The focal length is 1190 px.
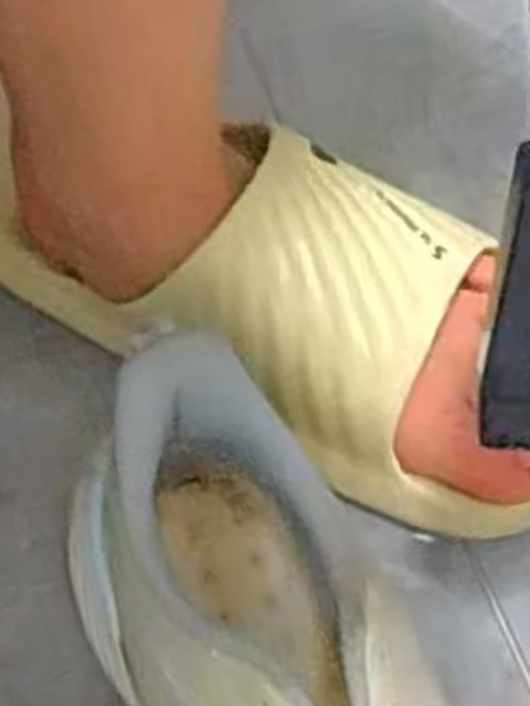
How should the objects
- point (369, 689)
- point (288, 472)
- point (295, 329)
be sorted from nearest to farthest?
1. point (369, 689)
2. point (288, 472)
3. point (295, 329)

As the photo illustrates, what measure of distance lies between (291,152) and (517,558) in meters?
0.157

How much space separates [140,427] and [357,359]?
0.085 m

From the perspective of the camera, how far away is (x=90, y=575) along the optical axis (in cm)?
37.1

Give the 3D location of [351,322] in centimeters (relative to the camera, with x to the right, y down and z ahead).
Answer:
(2.8, -0.9, 37.9)

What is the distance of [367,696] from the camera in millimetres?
296

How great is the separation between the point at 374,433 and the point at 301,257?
0.060 metres

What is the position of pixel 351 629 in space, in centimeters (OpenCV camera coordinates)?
(2.2, 7.1, 29.8)

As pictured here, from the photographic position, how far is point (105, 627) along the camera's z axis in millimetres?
358

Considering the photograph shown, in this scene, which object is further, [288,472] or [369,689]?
[288,472]

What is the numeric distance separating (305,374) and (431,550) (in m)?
0.078

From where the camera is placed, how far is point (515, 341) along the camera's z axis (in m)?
0.265

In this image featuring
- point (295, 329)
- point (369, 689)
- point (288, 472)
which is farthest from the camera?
point (295, 329)

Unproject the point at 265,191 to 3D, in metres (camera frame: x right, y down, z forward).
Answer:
(0.001, -0.049, 0.382)

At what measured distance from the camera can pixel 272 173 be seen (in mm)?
388

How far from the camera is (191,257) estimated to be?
374 millimetres

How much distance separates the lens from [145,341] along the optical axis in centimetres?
32.4

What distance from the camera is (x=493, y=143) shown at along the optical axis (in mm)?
484

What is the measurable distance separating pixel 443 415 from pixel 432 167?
129 millimetres

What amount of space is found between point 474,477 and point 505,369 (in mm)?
128

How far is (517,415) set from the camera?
26.7 cm

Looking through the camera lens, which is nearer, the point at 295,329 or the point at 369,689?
the point at 369,689
